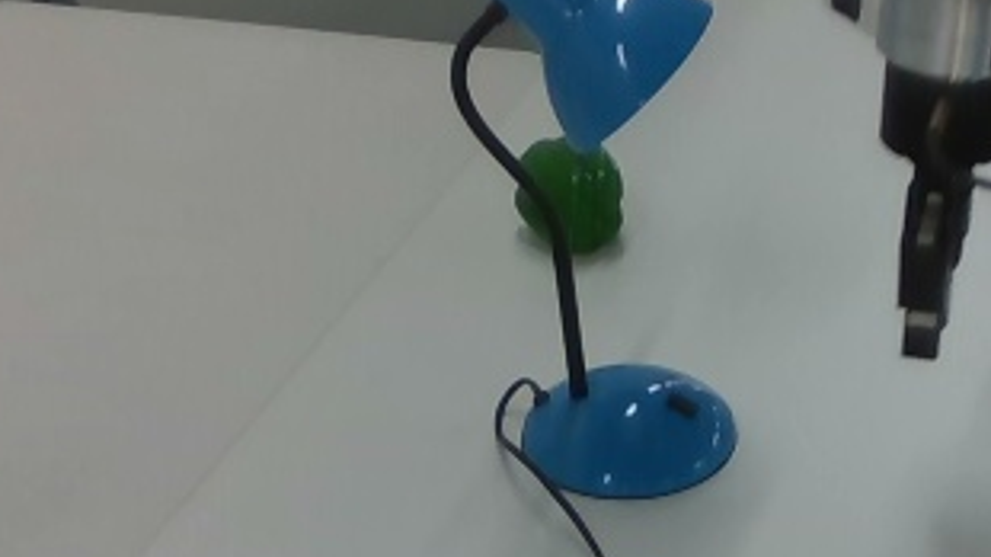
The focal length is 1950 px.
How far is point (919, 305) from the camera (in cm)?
108.5
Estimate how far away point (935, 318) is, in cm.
110.6
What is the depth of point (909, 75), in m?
1.043
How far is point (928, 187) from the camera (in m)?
1.057
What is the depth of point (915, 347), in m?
1.122
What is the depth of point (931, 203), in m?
1.060
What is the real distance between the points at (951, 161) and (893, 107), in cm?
4.3
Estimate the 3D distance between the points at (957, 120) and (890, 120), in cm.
4.0
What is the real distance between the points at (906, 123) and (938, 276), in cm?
8.4
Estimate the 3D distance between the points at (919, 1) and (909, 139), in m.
0.079
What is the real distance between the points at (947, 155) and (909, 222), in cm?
5.4
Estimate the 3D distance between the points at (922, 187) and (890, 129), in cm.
3.6
